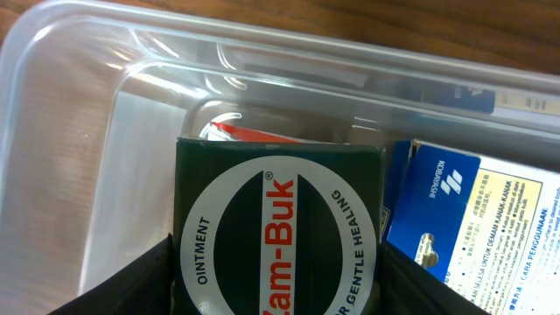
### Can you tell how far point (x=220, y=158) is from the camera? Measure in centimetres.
About 8.5cm

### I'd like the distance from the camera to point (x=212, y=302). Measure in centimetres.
About 8.3cm

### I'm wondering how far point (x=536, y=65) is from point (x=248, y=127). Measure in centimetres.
About 15.8cm

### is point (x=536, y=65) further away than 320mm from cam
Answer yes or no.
No

